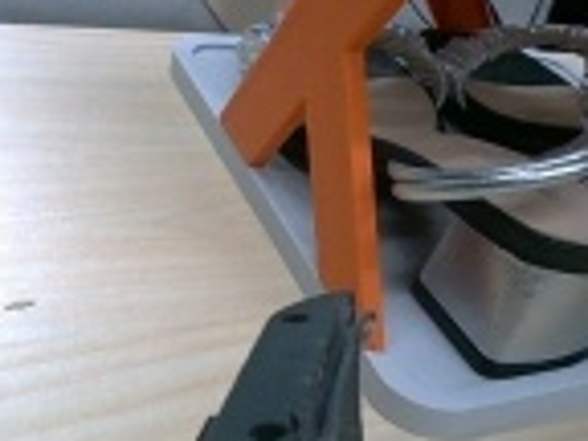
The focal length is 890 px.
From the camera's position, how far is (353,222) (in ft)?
0.889

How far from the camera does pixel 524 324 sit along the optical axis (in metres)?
0.267

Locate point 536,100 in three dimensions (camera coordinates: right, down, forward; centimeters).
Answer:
(11.7, -5.8, 41.9)

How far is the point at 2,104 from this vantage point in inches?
15.08

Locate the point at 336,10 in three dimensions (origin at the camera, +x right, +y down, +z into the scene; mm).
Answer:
(14, -63, 274)

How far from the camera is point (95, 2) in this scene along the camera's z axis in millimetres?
2106

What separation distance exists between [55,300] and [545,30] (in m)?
0.275

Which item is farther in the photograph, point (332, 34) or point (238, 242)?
point (238, 242)

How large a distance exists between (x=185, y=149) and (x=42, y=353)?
0.134m

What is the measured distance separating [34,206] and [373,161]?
119mm

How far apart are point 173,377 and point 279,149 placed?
11.3 centimetres

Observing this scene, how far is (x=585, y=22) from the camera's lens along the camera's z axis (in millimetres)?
1478

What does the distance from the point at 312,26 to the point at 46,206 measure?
0.114 meters

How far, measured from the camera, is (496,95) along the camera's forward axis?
0.417m

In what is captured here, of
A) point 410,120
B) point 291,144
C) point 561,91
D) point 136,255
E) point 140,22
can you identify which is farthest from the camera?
point 140,22

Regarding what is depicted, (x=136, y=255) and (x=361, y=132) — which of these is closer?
(x=361, y=132)

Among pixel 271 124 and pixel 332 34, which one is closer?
pixel 332 34

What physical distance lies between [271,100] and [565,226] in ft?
0.393

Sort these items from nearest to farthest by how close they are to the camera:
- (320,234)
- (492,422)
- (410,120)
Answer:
(492,422) < (320,234) < (410,120)

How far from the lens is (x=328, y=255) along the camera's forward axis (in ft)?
0.938

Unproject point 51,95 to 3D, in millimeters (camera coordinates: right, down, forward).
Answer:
(-98, -50, 395)

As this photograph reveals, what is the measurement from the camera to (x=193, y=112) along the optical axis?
40.4 cm

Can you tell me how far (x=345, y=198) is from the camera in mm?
275
